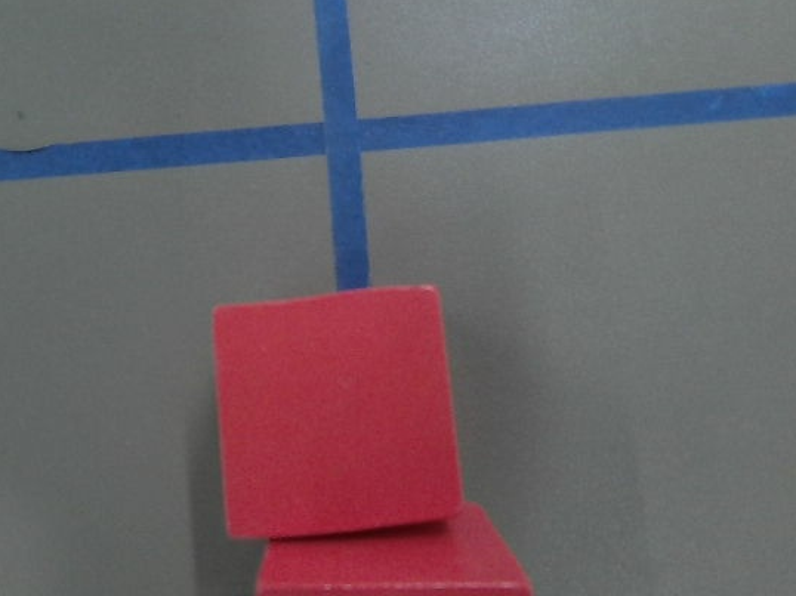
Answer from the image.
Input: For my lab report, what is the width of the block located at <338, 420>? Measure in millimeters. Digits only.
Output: 50
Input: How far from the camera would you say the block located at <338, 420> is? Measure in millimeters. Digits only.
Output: 147
